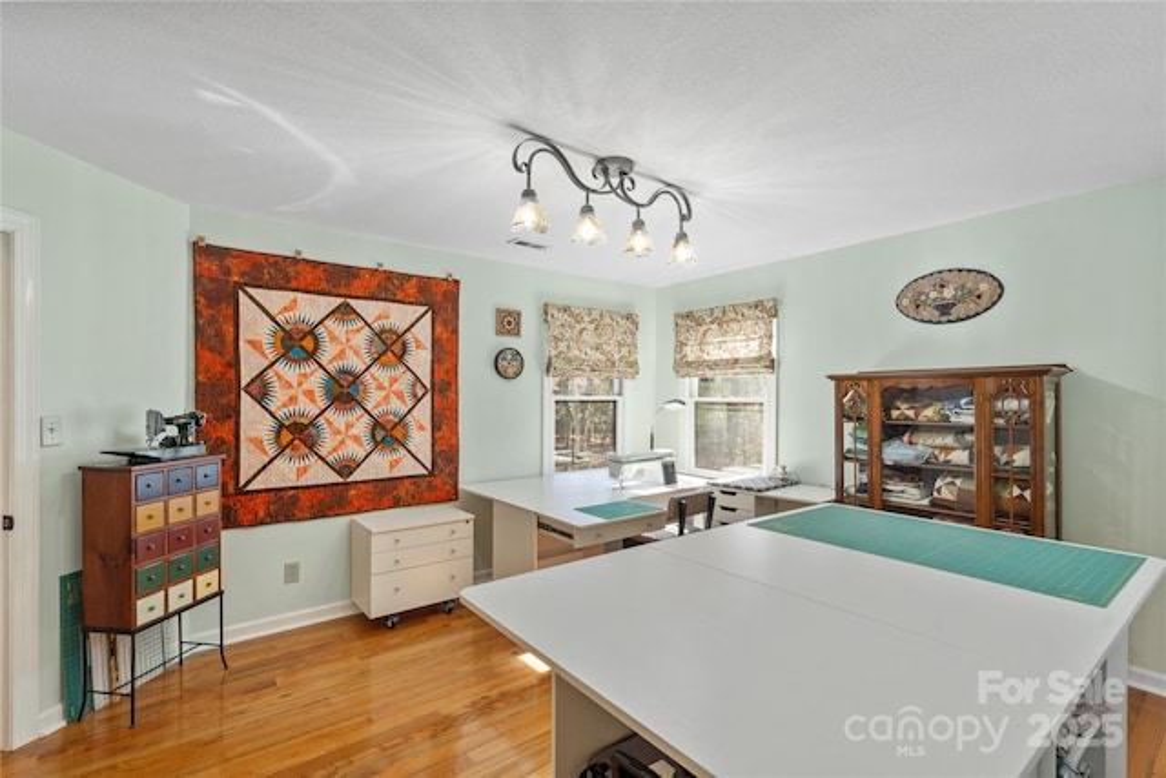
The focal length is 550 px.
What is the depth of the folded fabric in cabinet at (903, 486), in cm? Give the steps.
Edge pixels: (881, 484), (931, 492)
True size ≈ 27.1 cm
Apparent size = sqrt((931 - 881)^2 + (492 - 484)^2) = 51 px
Distance = focal length * true size / apparent size = 550 * 27.1 / 51 = 292.3 cm
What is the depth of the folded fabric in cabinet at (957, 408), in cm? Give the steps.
Edge pixels: (943, 410), (974, 410)
True size ≈ 16.4 cm
Apparent size = 974 - 943 = 31 px
Distance = focal length * true size / apparent size = 550 * 16.4 / 31 = 291.0 cm
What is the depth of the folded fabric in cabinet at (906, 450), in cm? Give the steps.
Edge pixels: (881, 451), (931, 452)
True size ≈ 27.4 cm
Apparent size = sqrt((931 - 881)^2 + (452 - 451)^2) = 50 px
Distance = focal length * true size / apparent size = 550 * 27.4 / 50 = 301.4 cm
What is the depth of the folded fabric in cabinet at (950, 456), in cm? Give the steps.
Edge pixels: (930, 455), (972, 458)
True size ≈ 21.9 cm
Apparent size = sqrt((972 - 930)^2 + (458 - 455)^2) = 42 px
Distance = focal length * true size / apparent size = 550 * 21.9 / 42 = 286.8 cm
